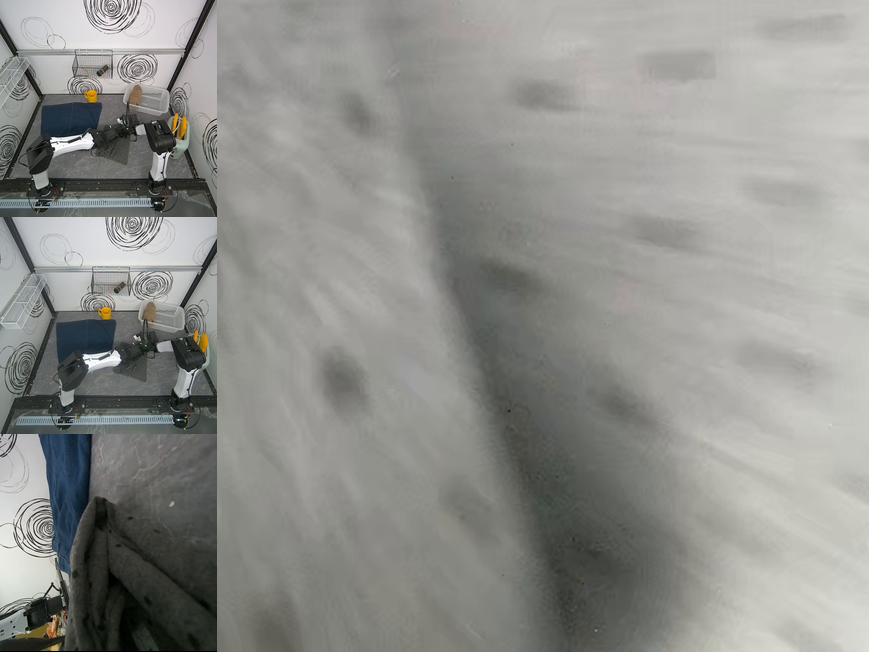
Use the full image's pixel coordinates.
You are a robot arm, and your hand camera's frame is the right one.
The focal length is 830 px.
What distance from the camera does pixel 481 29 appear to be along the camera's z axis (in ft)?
0.394

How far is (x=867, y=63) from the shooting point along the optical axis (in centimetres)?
13.5

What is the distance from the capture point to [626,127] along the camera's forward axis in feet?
0.425

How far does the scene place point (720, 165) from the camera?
0.442 feet
